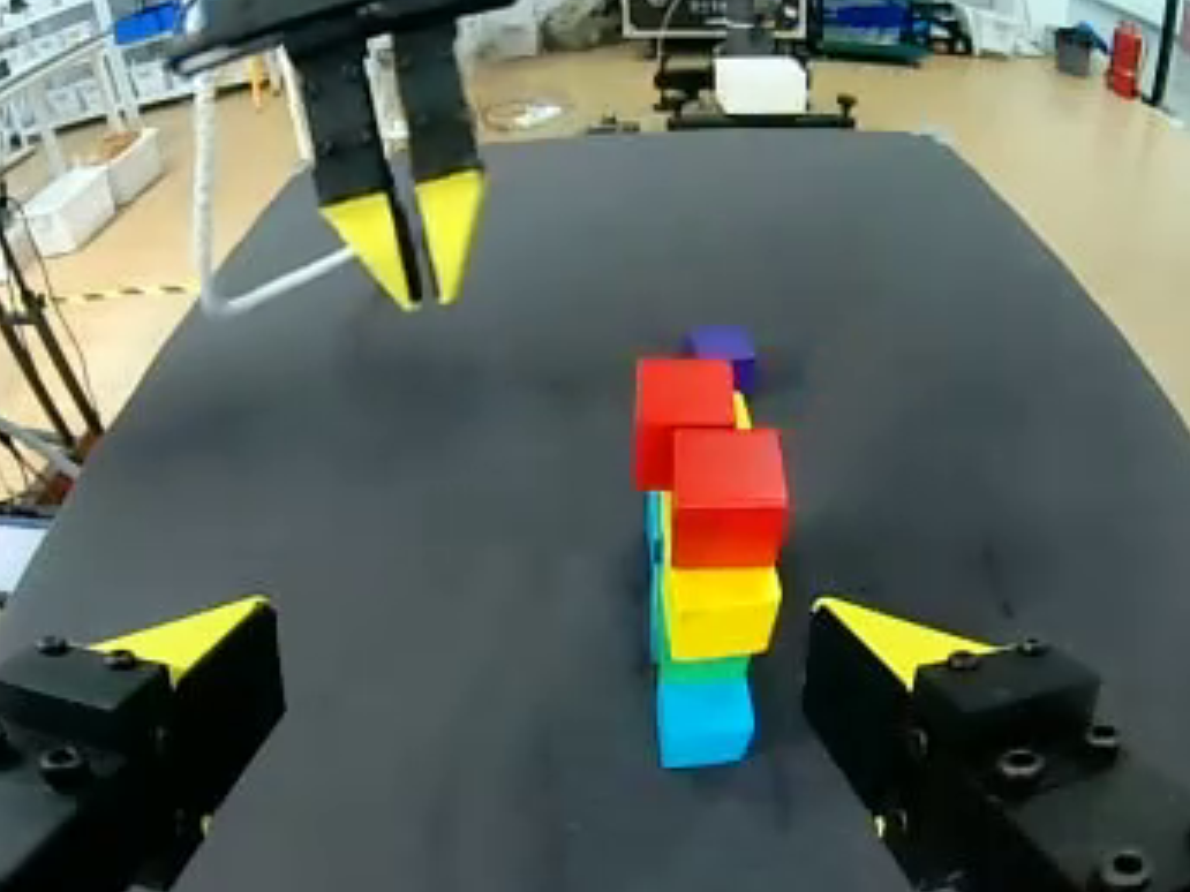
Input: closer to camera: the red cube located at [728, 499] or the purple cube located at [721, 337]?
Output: the red cube
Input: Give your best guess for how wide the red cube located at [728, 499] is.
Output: About 1.2 inches across.
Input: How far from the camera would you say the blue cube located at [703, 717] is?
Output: It's about 8.7 inches away.
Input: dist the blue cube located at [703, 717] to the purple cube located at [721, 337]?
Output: I'd say 8.6 inches.
